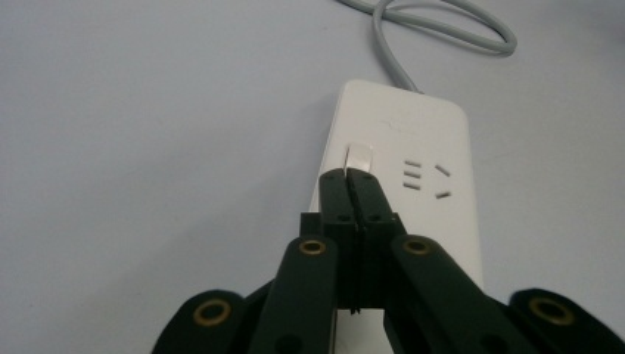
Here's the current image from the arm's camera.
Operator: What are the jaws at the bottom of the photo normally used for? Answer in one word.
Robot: Gripping
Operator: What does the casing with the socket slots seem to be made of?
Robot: It seems to be made of hard plastic.
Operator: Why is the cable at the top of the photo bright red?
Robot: The cable isn't bright red; it is grey.
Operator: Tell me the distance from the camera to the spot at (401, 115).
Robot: 16.7 centimeters.
